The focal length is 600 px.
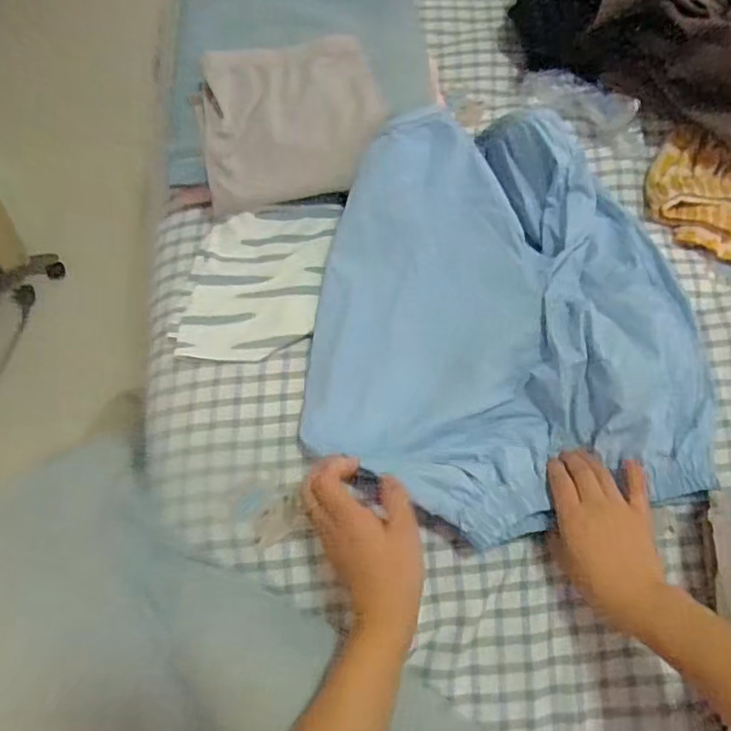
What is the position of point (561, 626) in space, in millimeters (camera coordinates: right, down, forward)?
(146, 194, 444)

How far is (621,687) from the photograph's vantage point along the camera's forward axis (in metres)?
0.426

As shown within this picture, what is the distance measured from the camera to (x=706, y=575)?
0.451m

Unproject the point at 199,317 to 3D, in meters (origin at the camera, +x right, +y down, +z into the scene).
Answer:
(-0.144, -0.042, 0.518)

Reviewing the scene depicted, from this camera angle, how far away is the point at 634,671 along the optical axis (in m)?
0.427

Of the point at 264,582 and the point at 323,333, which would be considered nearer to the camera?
the point at 264,582

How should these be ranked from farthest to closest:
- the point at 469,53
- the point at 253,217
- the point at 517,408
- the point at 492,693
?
1. the point at 469,53
2. the point at 253,217
3. the point at 517,408
4. the point at 492,693

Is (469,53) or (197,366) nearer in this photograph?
(197,366)

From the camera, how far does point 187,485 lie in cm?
47.4

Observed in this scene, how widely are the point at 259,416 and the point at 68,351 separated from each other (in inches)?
34.20

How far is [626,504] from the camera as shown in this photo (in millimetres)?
435

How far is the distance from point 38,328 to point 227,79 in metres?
0.809

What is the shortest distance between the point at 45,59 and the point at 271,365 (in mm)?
1219

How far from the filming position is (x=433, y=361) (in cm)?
49.2

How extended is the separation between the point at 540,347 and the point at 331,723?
12.45 inches

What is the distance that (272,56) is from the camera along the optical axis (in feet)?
1.733

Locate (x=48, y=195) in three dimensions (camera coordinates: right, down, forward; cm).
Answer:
(-69.8, -37.4, 131.3)

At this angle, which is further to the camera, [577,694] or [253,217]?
[253,217]

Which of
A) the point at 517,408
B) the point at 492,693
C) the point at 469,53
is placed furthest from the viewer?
the point at 469,53

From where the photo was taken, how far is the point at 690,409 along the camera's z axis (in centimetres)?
49.6

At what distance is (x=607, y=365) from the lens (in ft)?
1.511

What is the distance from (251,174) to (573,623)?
0.451 m

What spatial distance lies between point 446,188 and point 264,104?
176mm
